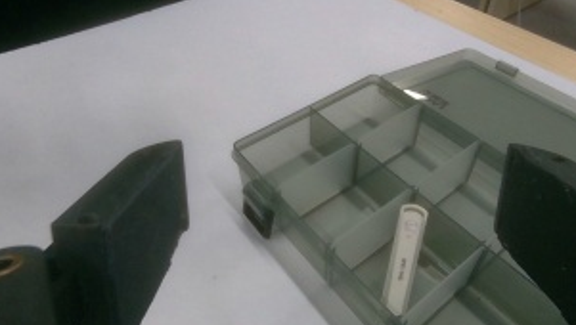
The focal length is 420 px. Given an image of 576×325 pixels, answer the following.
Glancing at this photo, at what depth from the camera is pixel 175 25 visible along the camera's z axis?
0.457m

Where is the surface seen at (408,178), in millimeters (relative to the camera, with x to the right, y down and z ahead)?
(87, 11, 296)

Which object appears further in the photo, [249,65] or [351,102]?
[249,65]

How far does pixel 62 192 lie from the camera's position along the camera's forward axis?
11.73 inches

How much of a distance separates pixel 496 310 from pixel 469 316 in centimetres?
1.5

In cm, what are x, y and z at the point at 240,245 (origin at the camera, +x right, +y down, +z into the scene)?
(-2.9, 5.1, 26.3)

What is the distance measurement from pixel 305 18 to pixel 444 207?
283mm

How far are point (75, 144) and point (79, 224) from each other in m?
0.300

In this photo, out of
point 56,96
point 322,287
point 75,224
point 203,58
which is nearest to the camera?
point 75,224

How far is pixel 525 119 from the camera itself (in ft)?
1.086

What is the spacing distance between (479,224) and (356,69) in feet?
0.624

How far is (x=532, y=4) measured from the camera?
5.837ft

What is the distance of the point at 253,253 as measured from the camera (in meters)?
0.260

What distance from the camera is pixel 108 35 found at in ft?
1.460

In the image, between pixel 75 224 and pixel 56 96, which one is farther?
pixel 56 96

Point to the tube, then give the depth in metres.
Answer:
(402, 255), 0.220 metres

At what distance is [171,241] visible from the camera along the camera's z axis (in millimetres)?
87

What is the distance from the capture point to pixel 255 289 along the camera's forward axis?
9.56 inches
